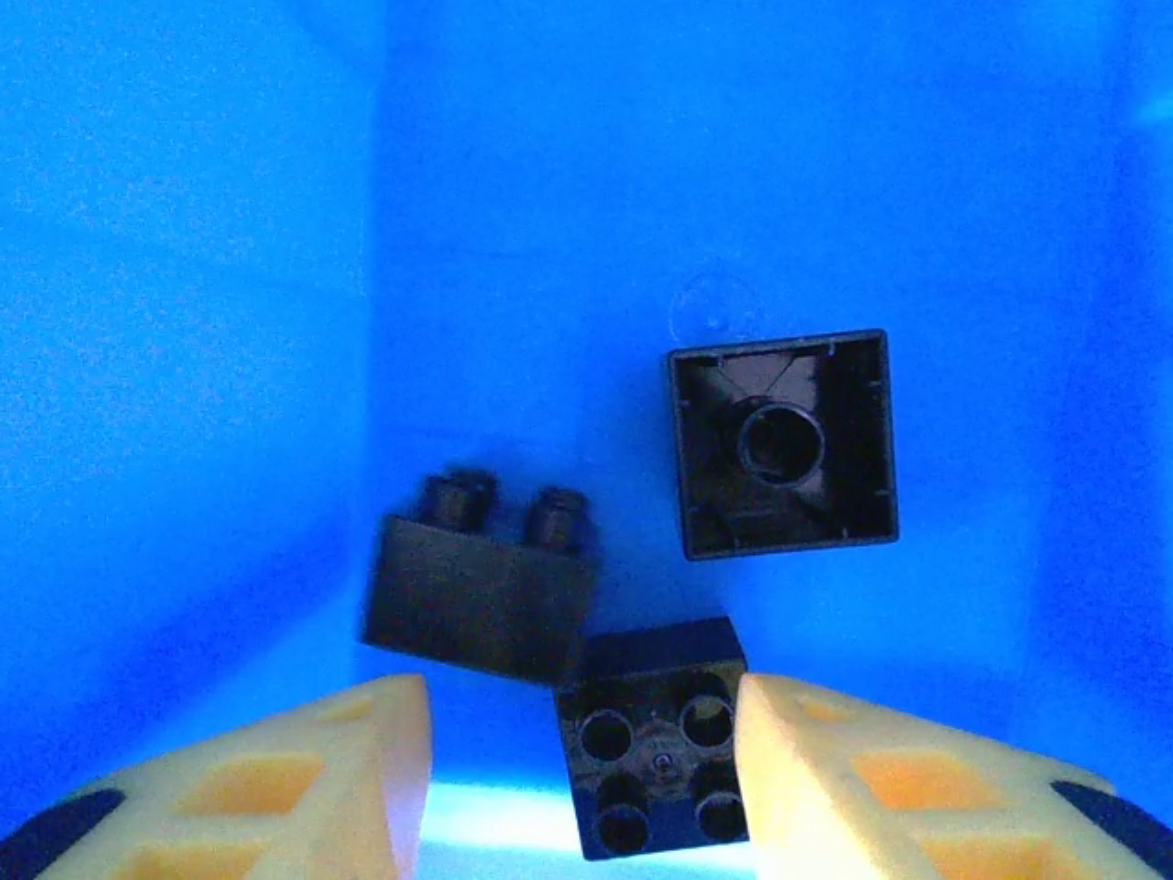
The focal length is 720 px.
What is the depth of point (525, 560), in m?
0.110
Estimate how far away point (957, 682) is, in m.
0.132
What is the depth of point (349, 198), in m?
0.122
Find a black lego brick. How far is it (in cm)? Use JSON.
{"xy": [783, 422], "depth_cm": 10.8}
